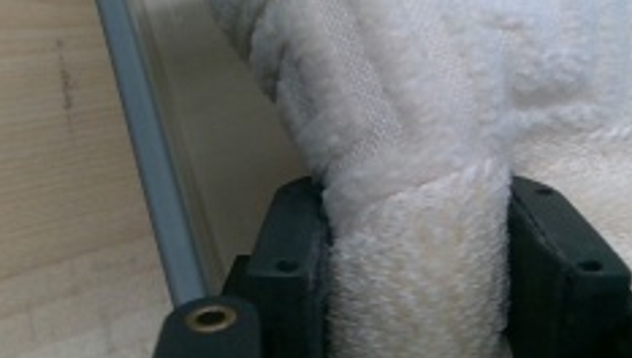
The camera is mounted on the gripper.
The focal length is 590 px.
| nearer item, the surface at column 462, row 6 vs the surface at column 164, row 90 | The surface at column 462, row 6 |
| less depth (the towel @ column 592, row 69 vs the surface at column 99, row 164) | The towel @ column 592, row 69 |
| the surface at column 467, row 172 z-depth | 8.9 centimeters |
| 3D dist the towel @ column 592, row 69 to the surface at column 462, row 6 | 3.3 centimeters |
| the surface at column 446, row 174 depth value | 8.8 centimeters |
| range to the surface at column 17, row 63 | 20.5 centimeters |
